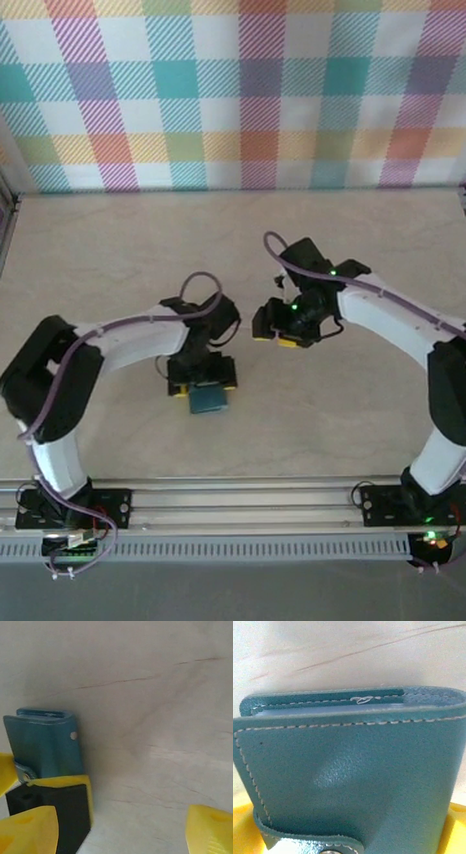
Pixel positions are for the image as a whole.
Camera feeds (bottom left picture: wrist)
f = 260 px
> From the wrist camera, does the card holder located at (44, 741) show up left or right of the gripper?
left
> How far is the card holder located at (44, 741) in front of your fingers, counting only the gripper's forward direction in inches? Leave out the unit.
4.0
